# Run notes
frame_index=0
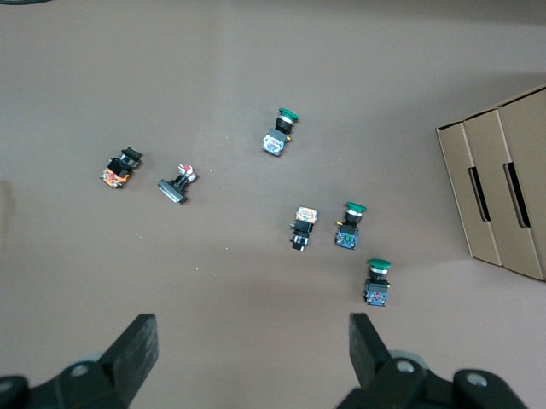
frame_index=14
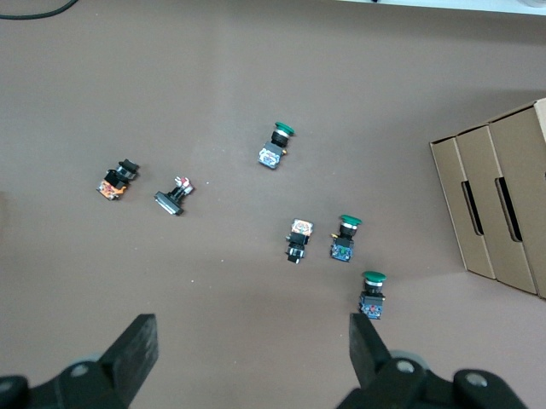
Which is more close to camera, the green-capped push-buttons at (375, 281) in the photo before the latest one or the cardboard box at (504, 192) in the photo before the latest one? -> cardboard box
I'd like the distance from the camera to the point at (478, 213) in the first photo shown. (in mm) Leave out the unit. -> 525
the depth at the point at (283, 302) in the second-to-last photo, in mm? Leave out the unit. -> 606
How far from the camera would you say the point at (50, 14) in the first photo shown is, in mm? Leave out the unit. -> 602
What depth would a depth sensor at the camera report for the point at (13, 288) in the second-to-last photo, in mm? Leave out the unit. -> 629
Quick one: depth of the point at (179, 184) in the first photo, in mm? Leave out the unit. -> 585
